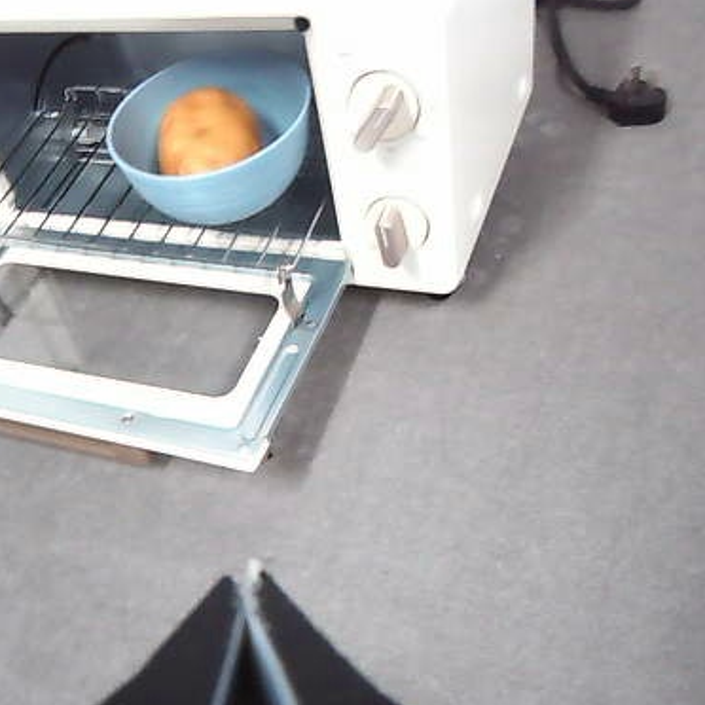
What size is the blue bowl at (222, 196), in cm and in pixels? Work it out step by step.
Physical size ~ 11.7 cm
Edge pixels: (107, 139), (307, 139)
Size in the image = 307 - 107 = 200 px
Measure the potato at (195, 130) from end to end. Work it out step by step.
Physical size ~ 5.6 cm
Edge pixels: (160, 134), (258, 125)
Size in the image = sqrt((258 - 160)**2 + (134 - 125)**2) = 98 px
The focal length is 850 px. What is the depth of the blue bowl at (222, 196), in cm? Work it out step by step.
Distance = focal length * physical size / size in the image = 850 * 11.7 / 200 = 49.7 cm
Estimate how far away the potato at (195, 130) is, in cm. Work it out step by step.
Distance = focal length * physical size / size in the image = 850 * 5.6 / 98 = 48.6 cm
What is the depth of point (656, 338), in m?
0.49
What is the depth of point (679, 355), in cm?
48.3
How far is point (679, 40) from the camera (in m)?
0.66
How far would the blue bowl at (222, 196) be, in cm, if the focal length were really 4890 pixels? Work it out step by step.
Distance = focal length * physical size / size in the image = 4890 * 11.7 / 200 = 286.1 cm
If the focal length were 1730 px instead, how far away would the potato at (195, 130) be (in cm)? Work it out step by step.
Distance = focal length * physical size / size in the image = 1730 * 5.6 / 98 = 98.9 cm
